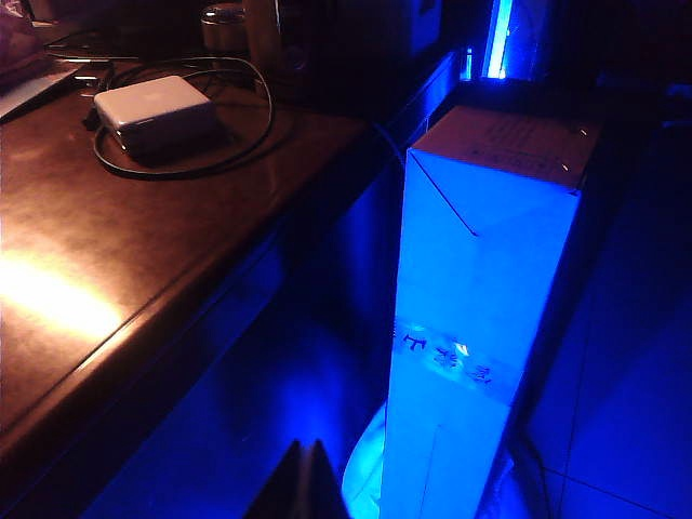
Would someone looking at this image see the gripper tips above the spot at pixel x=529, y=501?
Yes.
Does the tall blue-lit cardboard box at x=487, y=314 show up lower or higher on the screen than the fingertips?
The tall blue-lit cardboard box at x=487, y=314 is higher in the photo.
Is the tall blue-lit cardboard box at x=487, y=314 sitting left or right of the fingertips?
It's right for the tall blue-lit cardboard box at x=487, y=314.
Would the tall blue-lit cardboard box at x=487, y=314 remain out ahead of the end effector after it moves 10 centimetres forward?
yes
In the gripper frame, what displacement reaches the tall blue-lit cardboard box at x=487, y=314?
In gripper coordinates, the offset from the fingertips to the tall blue-lit cardboard box at x=487, y=314 is 10.8 centimetres right, 15.4 centimetres down and 24.2 centimetres forward.
